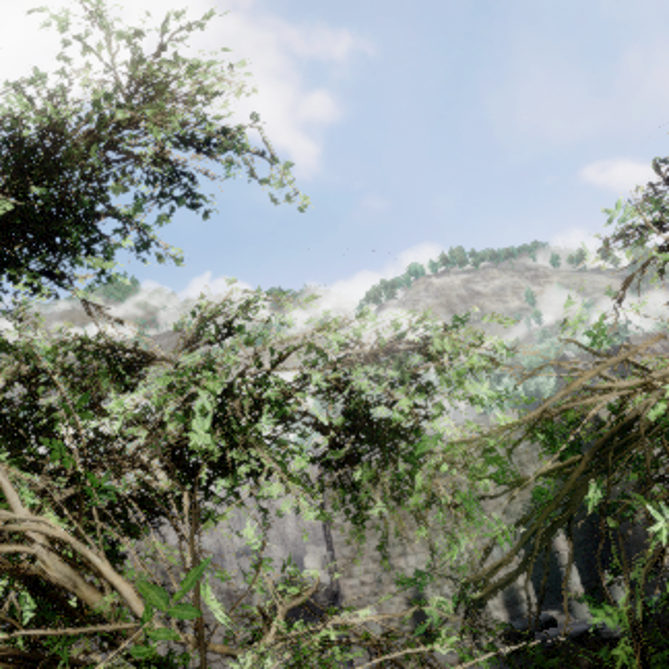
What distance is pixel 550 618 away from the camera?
7562 mm

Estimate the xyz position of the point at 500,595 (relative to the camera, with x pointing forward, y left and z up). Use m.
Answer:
(26.17, -6.17, -9.59)

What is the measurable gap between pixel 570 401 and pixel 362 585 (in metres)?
25.2

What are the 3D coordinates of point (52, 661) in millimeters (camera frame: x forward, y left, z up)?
(1797, 728, -828)

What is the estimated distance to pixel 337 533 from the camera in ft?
84.7

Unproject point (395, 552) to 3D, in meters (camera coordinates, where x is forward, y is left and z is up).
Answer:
(26.18, -2.25, -8.06)

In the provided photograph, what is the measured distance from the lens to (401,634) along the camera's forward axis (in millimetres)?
2000

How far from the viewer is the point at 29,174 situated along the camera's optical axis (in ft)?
13.8

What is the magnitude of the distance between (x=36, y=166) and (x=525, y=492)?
25703 mm

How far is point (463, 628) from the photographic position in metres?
2.17

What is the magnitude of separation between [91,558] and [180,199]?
16.8ft

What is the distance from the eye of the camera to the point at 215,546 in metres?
73.3

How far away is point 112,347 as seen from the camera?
7792 mm

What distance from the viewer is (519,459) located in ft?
89.4

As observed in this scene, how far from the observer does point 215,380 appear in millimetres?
3959
